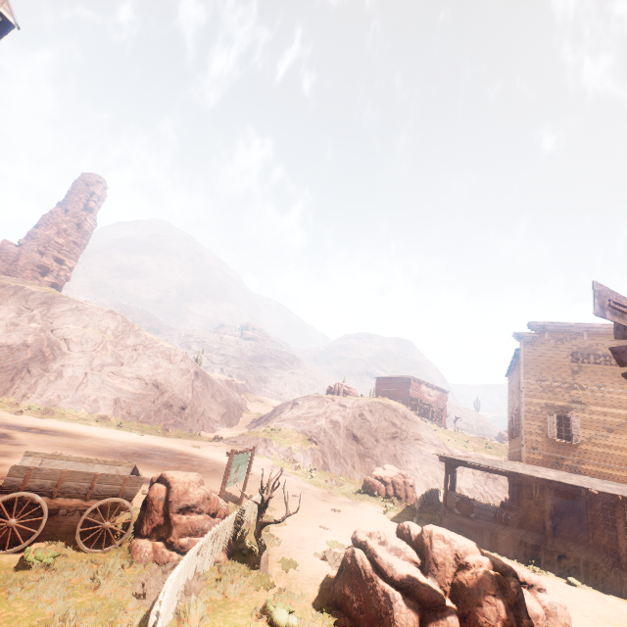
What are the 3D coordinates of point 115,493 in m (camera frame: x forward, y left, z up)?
(7.74, 4.90, -4.44)

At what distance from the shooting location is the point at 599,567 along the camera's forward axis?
41.8 feet

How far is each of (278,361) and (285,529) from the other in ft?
208

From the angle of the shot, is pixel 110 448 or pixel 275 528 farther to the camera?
pixel 110 448

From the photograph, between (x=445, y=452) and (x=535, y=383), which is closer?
(x=535, y=383)

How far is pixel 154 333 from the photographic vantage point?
255ft

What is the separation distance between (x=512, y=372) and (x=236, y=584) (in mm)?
23755

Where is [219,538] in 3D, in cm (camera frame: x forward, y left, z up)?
(801, 239, -574)

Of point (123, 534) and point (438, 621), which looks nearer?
point (438, 621)

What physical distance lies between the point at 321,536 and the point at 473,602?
6663 mm

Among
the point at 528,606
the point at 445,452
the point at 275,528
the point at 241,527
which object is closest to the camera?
the point at 528,606

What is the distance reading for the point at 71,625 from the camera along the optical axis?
15.3 feet

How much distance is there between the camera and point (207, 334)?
7781 cm

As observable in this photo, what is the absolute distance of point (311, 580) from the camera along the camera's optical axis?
820 cm

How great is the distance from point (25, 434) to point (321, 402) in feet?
92.7

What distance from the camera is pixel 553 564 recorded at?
1348 cm

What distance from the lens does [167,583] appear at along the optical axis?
5.14 m

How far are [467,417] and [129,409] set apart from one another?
65876 millimetres

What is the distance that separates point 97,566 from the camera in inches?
266

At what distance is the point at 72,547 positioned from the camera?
7156mm

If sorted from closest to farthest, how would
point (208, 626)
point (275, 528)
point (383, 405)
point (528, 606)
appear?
1. point (208, 626)
2. point (528, 606)
3. point (275, 528)
4. point (383, 405)

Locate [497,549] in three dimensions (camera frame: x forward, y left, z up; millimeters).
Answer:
(14211, -8327, -10680)

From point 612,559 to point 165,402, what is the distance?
36.7m
